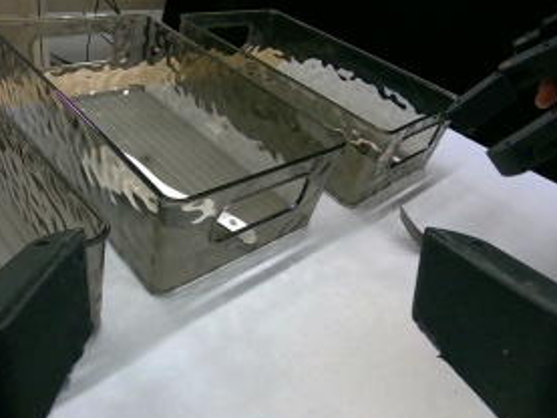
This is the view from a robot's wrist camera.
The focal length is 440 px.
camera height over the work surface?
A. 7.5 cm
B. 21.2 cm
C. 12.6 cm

B

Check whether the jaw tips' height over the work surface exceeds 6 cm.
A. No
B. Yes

B

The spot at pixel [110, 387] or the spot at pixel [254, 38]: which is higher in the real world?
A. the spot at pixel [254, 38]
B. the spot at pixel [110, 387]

A

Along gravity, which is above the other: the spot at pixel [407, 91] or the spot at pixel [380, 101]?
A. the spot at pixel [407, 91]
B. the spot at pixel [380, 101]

A

